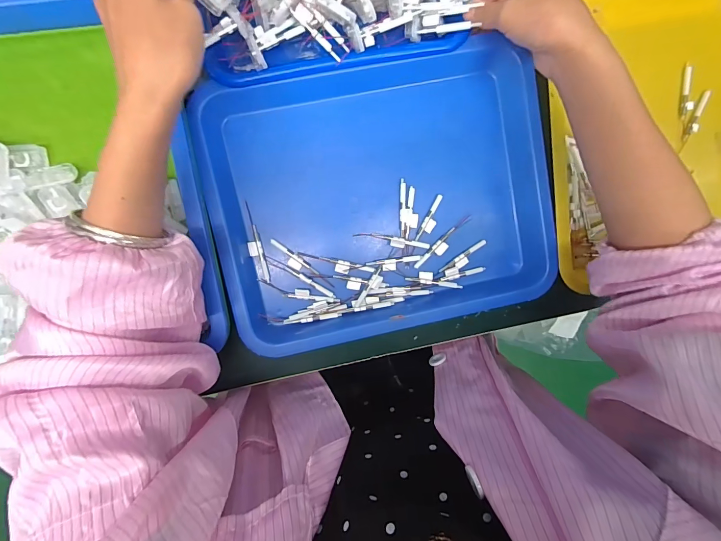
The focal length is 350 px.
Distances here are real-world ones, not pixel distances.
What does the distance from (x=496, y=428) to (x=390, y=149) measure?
0.952 feet

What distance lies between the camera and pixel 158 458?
220 millimetres

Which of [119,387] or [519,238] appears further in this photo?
[519,238]

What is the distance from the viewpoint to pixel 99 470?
0.200 meters

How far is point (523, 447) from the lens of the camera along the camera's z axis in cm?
24.1

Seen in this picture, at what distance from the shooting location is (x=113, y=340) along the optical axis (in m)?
0.223

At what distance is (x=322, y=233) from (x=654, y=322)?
0.297 metres

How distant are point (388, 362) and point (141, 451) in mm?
278

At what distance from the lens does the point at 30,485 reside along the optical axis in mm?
192

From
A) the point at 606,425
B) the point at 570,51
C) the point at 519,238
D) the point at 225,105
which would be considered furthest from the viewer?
the point at 519,238

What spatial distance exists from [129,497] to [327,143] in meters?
0.341

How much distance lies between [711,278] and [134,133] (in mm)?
395

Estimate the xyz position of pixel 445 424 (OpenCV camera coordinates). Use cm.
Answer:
(6.8, 12.3, 27.5)

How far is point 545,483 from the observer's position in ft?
0.704

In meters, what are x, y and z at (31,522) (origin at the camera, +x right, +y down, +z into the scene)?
(-0.186, 0.143, 0.196)

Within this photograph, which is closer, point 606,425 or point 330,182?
point 606,425

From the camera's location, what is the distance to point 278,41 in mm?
302

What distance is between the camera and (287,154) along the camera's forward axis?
1.225ft

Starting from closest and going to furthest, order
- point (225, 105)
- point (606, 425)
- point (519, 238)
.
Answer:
point (606, 425) < point (225, 105) < point (519, 238)

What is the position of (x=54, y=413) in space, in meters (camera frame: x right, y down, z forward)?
(-0.176, 0.082, 0.199)

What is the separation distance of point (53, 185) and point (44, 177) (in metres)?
0.011

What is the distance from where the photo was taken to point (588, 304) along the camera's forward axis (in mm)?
353

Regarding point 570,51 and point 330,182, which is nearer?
point 570,51
